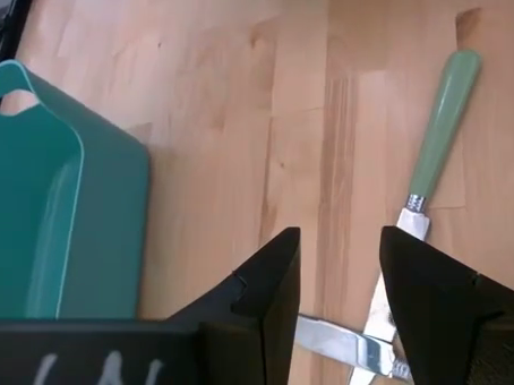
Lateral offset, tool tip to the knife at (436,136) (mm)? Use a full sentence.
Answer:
Laterally, the knife at (436,136) lies away from the gripper tips by 71 millimetres to the right.
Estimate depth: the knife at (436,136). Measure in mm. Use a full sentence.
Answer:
The distance from the camera to the knife at (436,136) is 228 millimetres.
